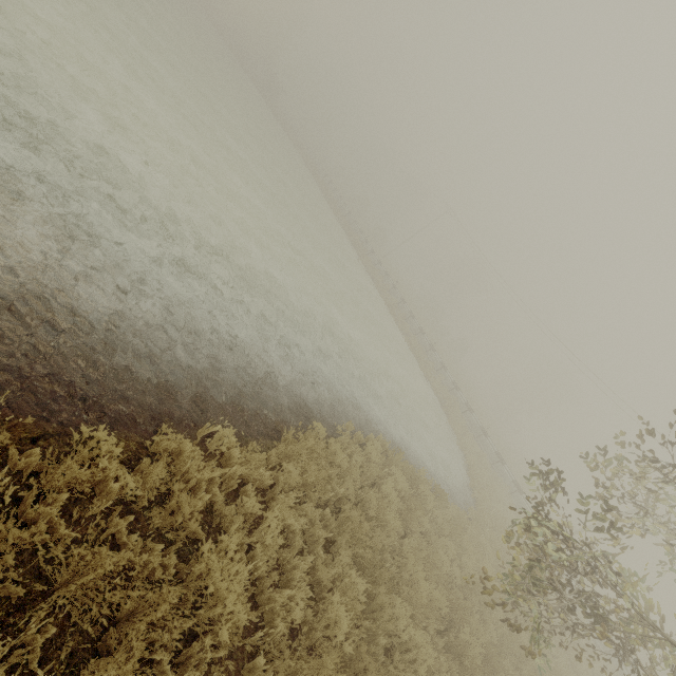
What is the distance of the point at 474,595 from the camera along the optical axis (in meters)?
8.56

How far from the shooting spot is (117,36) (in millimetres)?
14383

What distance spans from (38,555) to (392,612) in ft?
17.1

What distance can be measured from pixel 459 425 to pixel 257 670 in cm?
2029

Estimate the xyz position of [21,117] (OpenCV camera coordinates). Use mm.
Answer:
(-5835, -4062, 6234)

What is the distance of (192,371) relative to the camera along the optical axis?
5758 millimetres

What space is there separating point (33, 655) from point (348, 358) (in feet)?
36.3

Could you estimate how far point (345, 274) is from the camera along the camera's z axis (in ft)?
79.7

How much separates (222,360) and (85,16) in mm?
15654

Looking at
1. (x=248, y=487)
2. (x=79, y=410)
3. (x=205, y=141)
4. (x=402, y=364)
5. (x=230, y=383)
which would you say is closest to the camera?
(x=79, y=410)

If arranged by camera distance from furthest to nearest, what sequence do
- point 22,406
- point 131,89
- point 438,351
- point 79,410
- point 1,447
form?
point 438,351 > point 131,89 > point 79,410 > point 22,406 > point 1,447

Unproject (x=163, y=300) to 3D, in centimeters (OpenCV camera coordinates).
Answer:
(-325, -70, 628)

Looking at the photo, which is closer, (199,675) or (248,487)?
(199,675)

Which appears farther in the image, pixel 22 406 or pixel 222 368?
pixel 222 368

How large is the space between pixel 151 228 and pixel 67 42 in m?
7.82

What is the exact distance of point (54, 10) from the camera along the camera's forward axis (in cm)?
1072

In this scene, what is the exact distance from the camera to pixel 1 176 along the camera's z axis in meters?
5.02

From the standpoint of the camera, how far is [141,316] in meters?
5.57

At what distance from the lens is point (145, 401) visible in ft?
15.3

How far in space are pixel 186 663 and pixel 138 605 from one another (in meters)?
0.83

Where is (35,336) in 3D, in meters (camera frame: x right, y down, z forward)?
(-3.57, -0.02, 3.99)

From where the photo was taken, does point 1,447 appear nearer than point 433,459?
Yes

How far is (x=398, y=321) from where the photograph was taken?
28.0m
